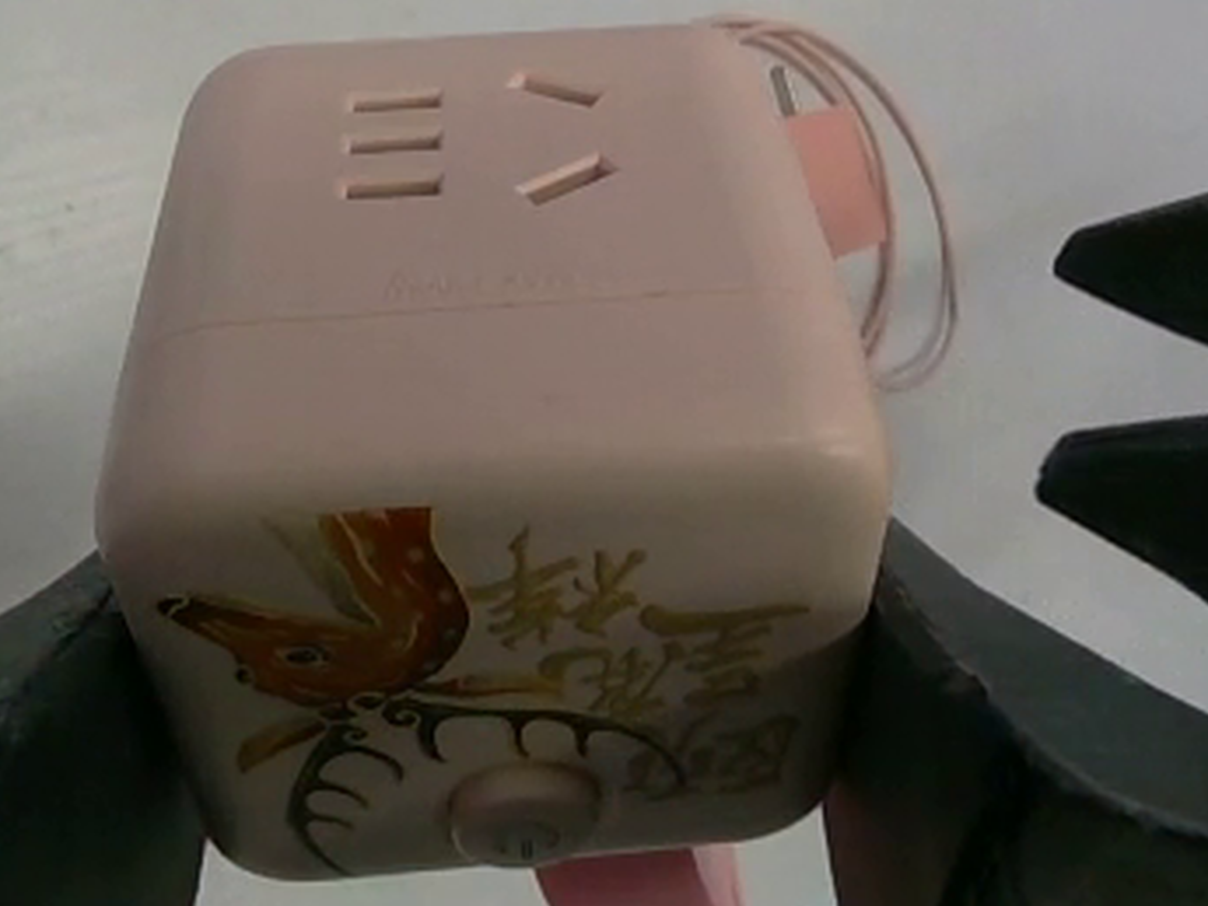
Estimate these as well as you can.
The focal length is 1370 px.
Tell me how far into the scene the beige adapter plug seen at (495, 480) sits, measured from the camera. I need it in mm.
Approximately 91 millimetres

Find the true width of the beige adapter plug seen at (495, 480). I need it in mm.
Approximately 53 millimetres

